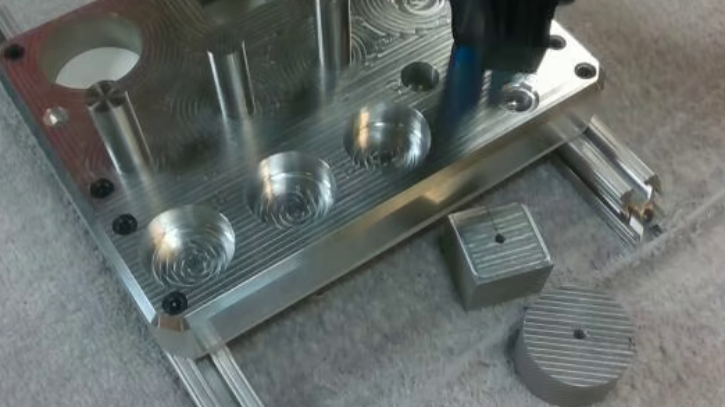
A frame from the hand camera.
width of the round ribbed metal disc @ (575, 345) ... 2in
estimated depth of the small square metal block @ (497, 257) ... 15in
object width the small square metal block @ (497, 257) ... 2in
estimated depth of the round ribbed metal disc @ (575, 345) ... 15in
